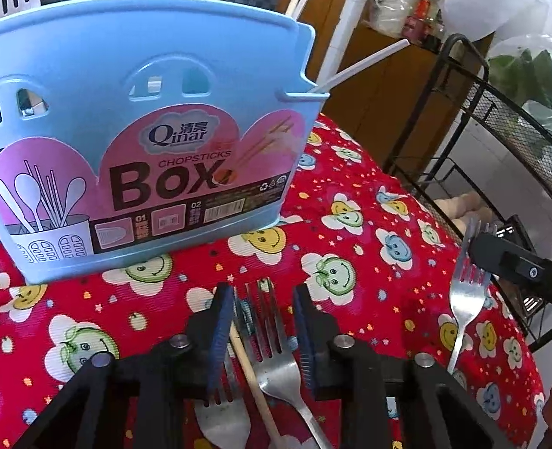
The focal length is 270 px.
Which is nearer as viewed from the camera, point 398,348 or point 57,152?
point 57,152

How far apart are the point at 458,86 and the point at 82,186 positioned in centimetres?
80.7

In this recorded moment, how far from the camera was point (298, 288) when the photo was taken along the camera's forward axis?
117mm

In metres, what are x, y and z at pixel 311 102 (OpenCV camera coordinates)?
(0.019, -0.065, 0.131)

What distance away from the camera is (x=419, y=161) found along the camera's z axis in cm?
70.1

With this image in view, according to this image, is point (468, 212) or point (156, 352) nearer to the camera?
point (156, 352)

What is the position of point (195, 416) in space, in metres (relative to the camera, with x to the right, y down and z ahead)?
(-0.035, 0.085, 0.092)

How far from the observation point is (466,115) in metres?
0.438

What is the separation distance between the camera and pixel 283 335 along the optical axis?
0.133 meters

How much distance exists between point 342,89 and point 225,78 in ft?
3.907

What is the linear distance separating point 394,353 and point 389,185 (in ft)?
0.701

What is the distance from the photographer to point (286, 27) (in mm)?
85

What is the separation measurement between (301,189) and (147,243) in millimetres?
154

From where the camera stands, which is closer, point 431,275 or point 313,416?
point 313,416

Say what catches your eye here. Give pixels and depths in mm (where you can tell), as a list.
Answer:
- steel fork [271,340]: 130 mm
- red flowered tablecloth [357,254]: 182 mm
- light blue utensil box [133,99]: 74 mm
- black wire rack [486,107]
- wooden chopstick [252,376]: 113 mm

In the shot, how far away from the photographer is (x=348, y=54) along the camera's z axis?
1025 mm

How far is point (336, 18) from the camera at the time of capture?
3.303 feet

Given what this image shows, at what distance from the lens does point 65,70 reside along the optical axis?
0.052m
